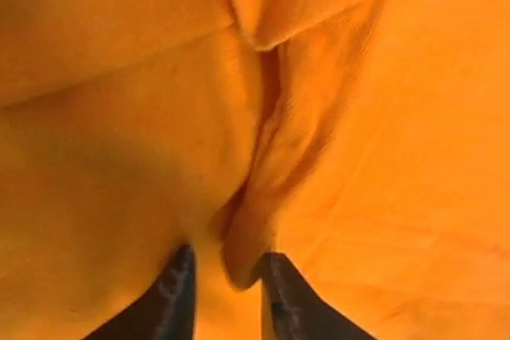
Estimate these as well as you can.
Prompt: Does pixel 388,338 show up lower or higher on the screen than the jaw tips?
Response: In the image, pixel 388,338 appears lower than the jaw tips.

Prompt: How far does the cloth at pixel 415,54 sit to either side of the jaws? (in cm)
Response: Should be 4.4 centimetres to the right.

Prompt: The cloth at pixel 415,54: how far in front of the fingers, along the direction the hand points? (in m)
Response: Around 0.034 metres forward.

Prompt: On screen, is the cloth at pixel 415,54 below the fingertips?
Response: No.

